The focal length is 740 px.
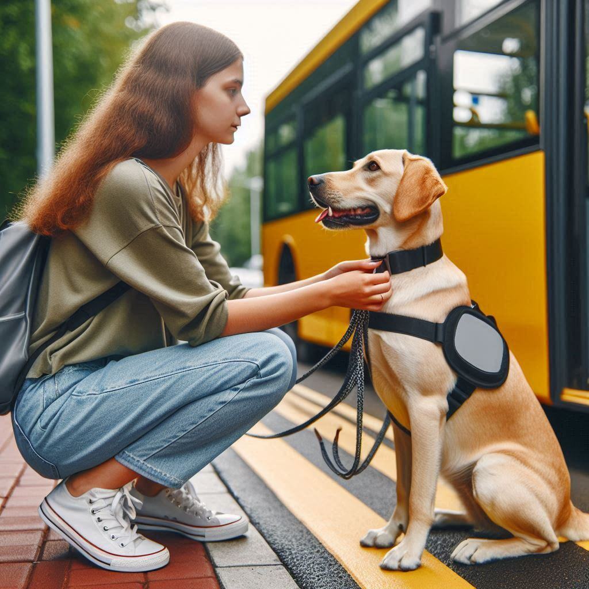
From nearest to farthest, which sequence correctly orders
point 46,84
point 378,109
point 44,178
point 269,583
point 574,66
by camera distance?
point 269,583
point 44,178
point 574,66
point 378,109
point 46,84

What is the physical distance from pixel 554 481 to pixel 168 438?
51.3 inches

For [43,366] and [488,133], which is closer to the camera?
[43,366]

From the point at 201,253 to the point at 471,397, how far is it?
1.26m

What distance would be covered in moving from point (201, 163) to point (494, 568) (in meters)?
1.92

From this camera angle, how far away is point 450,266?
2703mm

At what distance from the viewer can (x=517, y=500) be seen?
7.81 feet

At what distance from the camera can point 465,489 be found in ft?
8.87

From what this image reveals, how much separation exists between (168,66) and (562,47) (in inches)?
94.0

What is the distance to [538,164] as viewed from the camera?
404cm

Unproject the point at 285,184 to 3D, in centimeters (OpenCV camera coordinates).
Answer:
(-11, -141, 944)

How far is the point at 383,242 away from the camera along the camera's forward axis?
274 centimetres

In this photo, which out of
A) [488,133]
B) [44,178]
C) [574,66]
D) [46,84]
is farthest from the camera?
[46,84]

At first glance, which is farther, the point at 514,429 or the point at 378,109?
the point at 378,109

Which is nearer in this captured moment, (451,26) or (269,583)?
(269,583)

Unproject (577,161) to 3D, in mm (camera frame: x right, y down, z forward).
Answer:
(1501, -706, 3916)

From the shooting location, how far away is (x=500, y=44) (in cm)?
461

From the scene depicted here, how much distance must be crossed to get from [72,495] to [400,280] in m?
1.34

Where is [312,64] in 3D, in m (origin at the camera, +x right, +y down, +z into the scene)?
(0.20, -2.59, 8.30)

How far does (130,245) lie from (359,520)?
4.92 feet

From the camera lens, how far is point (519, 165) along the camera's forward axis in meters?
4.23

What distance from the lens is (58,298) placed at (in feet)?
8.00

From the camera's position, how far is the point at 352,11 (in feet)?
23.3
